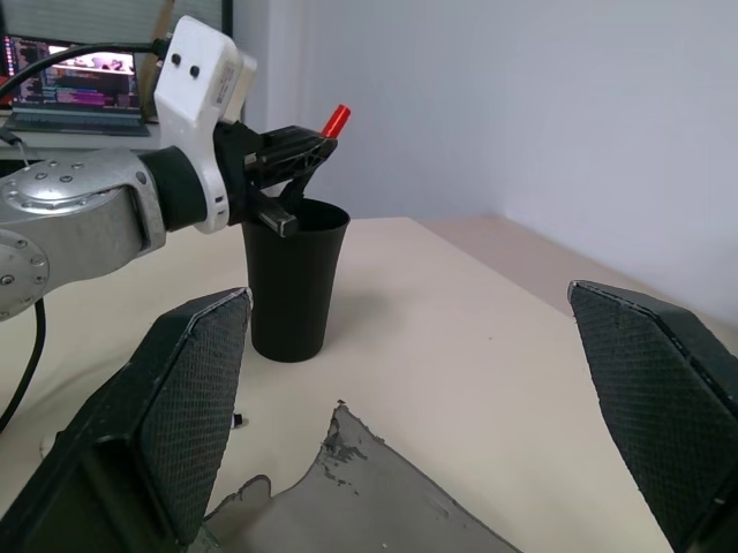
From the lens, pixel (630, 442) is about 7.8 centimetres away.
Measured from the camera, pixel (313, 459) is 27.5 centimetres away.
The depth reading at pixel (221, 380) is 8.4 centimetres.
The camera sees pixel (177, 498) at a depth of 6.6 centimetres.
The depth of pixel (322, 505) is 23.8 centimetres.
